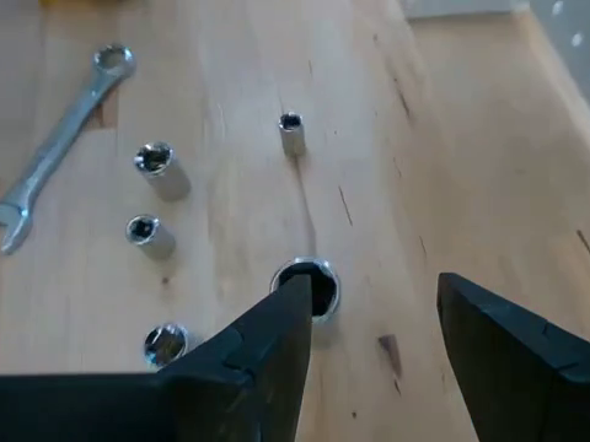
Operator: how far apart the surface at (580, 255) and the surface at (505, 102)
Roughly is fine.
Robot: The surface at (505, 102) lies at a distance from the surface at (580, 255) of about 94 mm.
Operator: what depth is the surface at (240, 112) at
Roughly is fine.
Robot: The scene depth at the surface at (240, 112) is 222 mm.
Operator: How far away does the surface at (282, 204) sit from the point where this was shot? Roughly is fine.
Robot: The range from the camera to the surface at (282, 204) is 196 mm.
